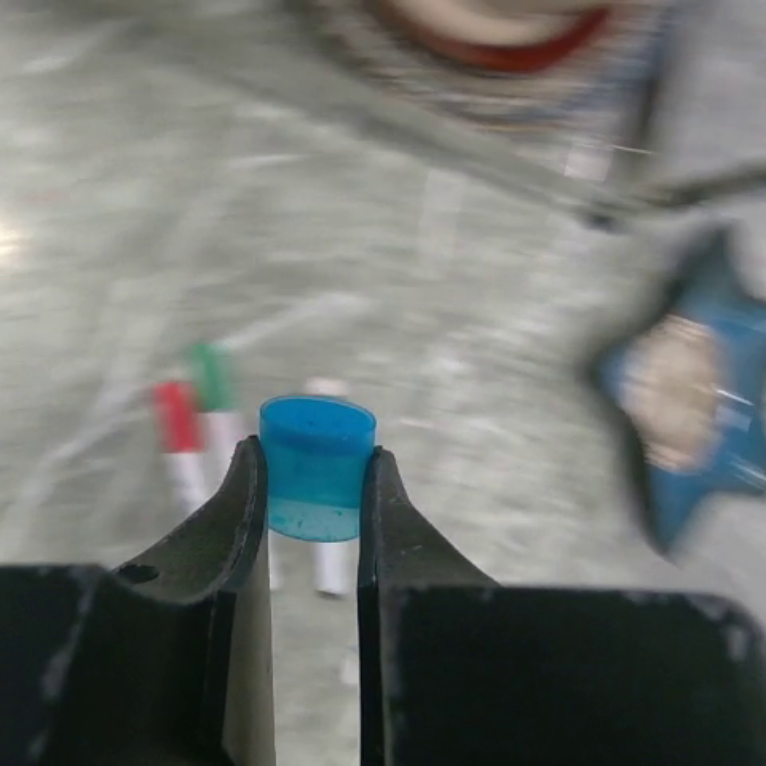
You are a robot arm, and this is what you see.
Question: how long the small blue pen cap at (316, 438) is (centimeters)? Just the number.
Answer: 3.2

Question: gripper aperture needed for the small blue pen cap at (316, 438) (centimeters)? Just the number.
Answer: 2.0

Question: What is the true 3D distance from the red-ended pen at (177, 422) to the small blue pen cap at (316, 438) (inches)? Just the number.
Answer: 6.1

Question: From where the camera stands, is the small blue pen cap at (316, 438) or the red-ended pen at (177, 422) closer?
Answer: small blue pen cap

